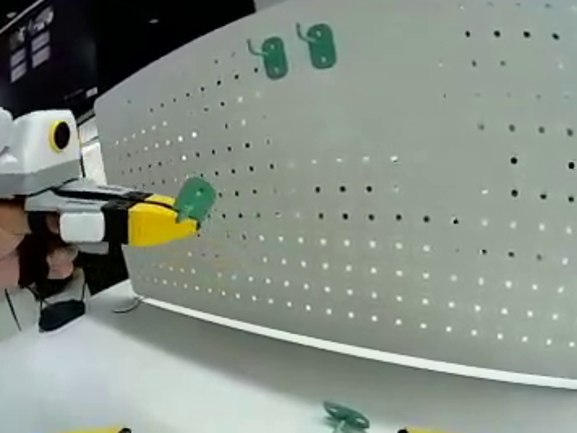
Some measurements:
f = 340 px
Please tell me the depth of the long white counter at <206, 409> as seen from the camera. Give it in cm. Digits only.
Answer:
28.2
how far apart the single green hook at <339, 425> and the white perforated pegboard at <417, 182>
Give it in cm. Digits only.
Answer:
21.3
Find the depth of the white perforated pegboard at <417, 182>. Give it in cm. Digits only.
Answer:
27.9
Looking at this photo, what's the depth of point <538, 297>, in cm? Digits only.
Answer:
23.4
